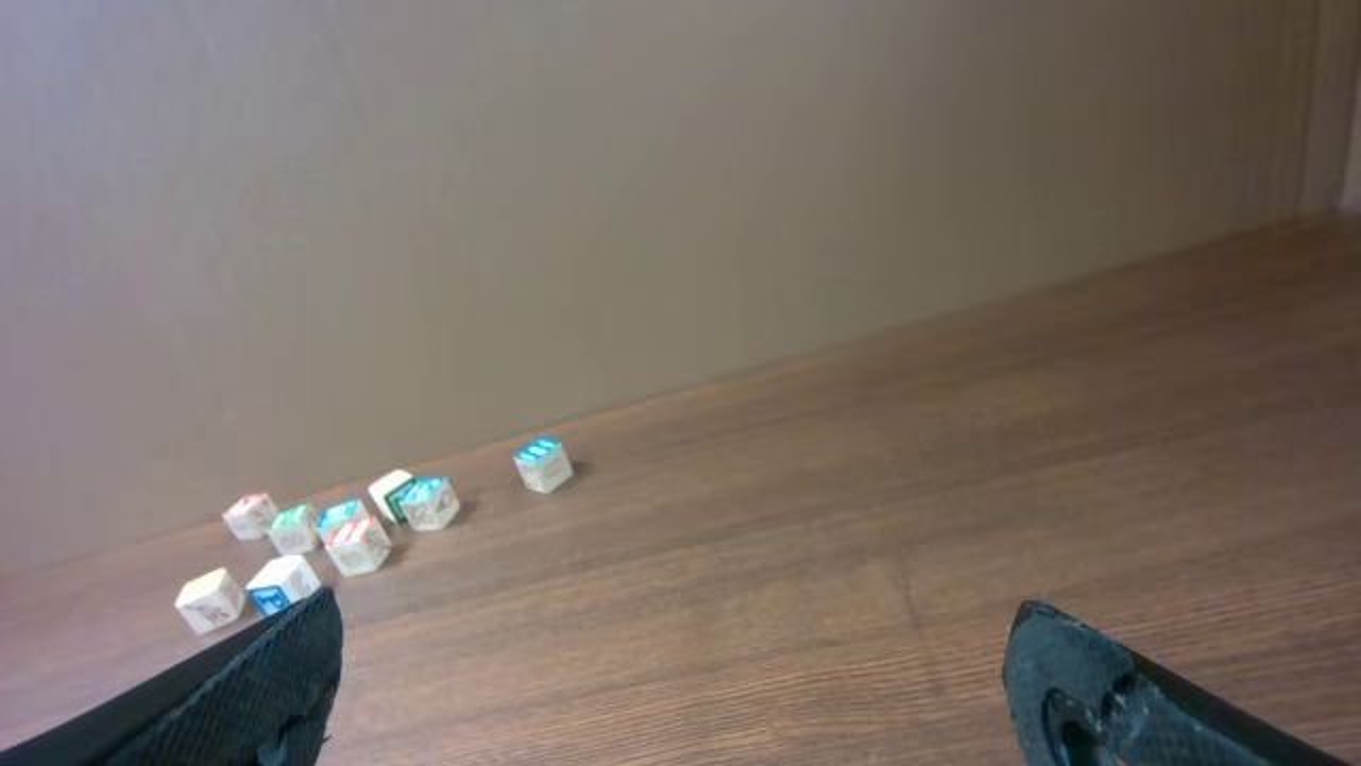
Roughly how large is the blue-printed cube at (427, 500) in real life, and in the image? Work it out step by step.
True size ≈ 4.4 cm
Edges: (417, 479), (441, 528)
Size in the image = √((441 − 417)² + (528 − 479)²) = 55 px
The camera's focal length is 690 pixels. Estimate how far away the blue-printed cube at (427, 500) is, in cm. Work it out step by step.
Depth = focal length × true size ÷ size in the image = 690 × 4.4 ÷ 55 = 55.2 cm
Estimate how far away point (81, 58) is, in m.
0.522
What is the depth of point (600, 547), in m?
0.454
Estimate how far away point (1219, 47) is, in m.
0.535
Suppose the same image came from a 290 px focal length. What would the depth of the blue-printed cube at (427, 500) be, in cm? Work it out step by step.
Depth = focal length × true size ÷ size in the image = 290 × 4.4 ÷ 55 = 23.2 cm
